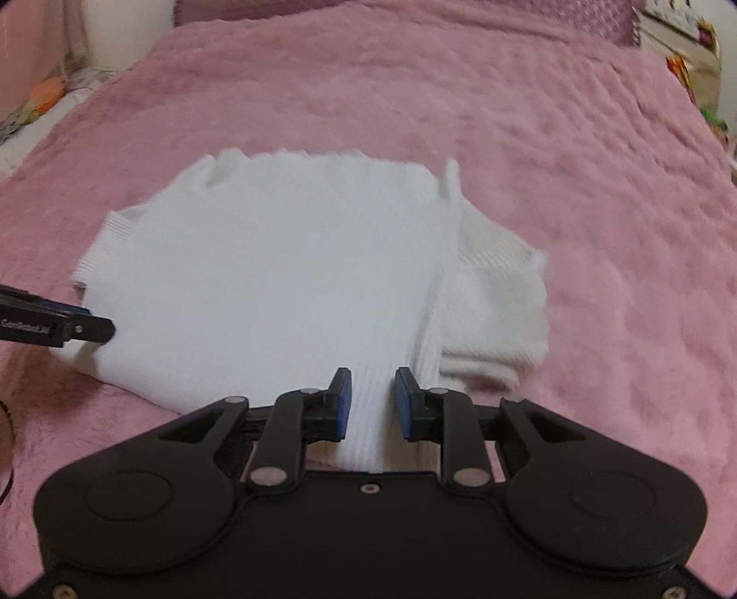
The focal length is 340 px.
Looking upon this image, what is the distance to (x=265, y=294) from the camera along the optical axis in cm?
21.7

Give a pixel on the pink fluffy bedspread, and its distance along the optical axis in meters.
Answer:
[599, 184], 0.341 meters

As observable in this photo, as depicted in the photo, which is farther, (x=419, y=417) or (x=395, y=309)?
(x=395, y=309)

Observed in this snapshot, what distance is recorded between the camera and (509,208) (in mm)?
302

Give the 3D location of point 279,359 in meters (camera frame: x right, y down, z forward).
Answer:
(-0.047, 0.030, 0.176)

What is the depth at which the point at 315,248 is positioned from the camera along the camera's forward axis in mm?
253

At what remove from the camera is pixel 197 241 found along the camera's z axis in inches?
10.32

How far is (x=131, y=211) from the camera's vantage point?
29.3 centimetres

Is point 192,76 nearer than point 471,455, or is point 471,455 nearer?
point 471,455

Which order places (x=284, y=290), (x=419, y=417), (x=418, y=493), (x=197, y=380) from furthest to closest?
1. (x=284, y=290)
2. (x=197, y=380)
3. (x=419, y=417)
4. (x=418, y=493)

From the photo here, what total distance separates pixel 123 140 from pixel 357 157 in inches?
22.99

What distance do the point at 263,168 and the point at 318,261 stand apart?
0.561 feet

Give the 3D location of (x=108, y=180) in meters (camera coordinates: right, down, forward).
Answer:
(-0.420, -0.193, 0.408)

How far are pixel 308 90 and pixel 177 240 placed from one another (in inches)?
19.60

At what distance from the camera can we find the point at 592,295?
0.746 ft

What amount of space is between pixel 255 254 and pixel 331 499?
0.22 meters

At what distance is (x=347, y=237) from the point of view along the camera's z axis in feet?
0.83

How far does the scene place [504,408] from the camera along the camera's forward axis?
0.09 metres
